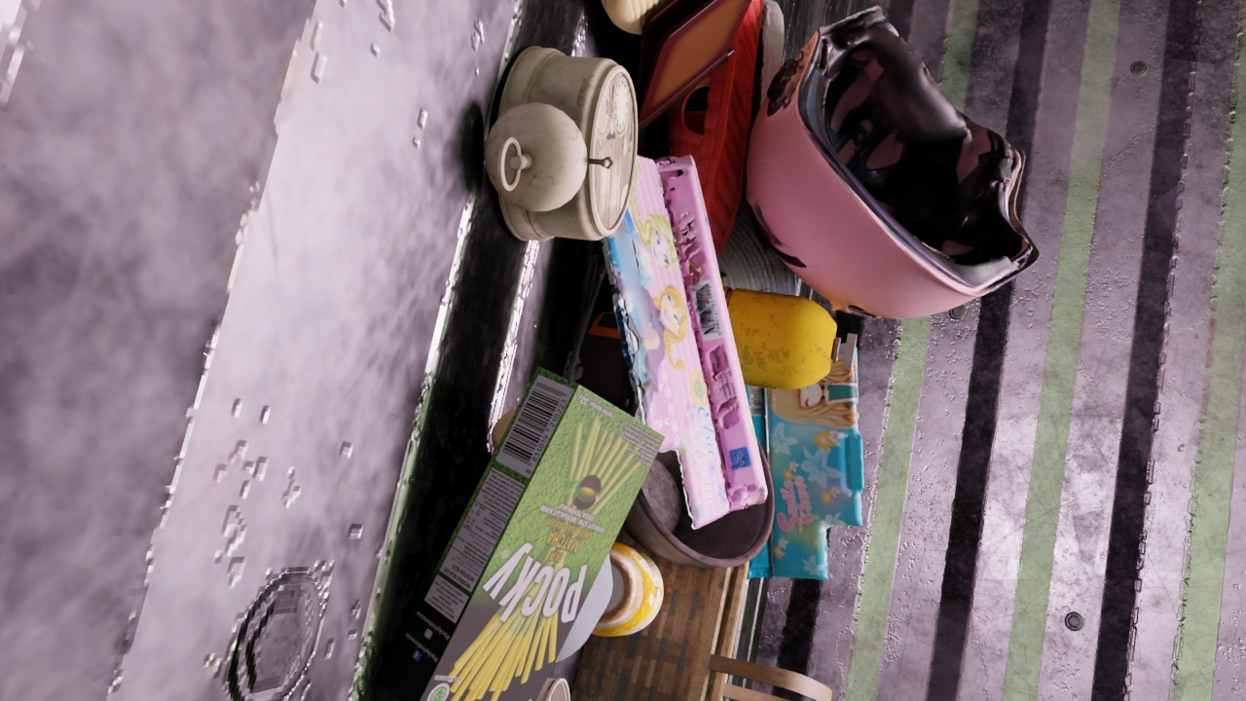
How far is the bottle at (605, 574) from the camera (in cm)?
47.9
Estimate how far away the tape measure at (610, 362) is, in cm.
58.1
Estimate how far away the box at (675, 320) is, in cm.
55.6
